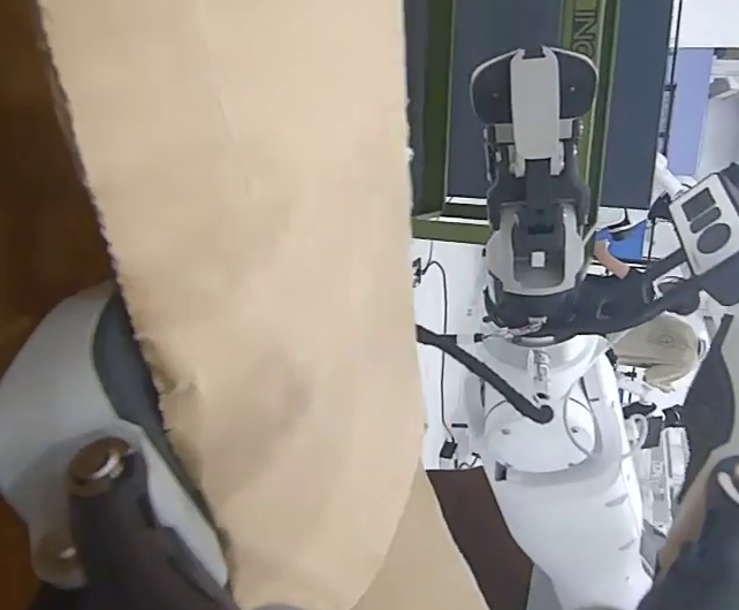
Q: Is it the case that the point at (431, 272) is closer to the camera than the point at (83, 442)?
A: nope
Q: From this vantage point, how far off is the point at (424, 8)?
A: approximately 103.6 centimetres
Q: The point at (197, 567): more than 10 centimetres from the lens or not?
A: nope
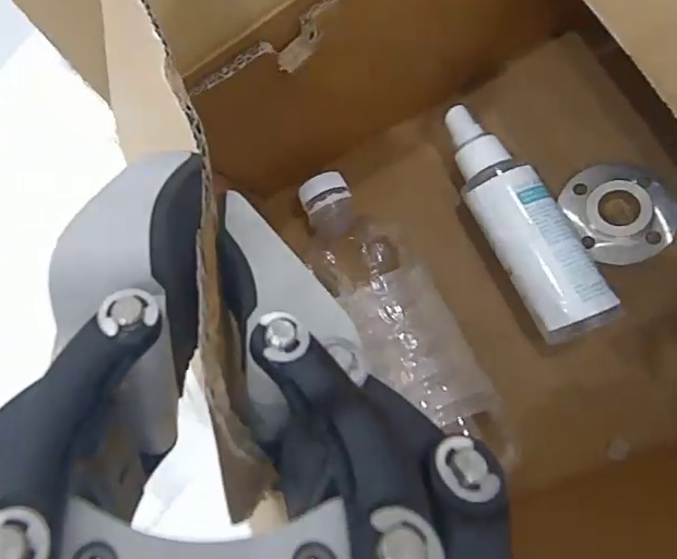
Q: Is it the case that the point at (656, 60) is closer to the camera than the point at (316, 321)?
A: nope
Q: From this vantage point, how far off is the point at (390, 511)?
A: approximately 7.2 centimetres
Q: The point at (272, 144): more than 50 centimetres from the lens or not?
A: nope
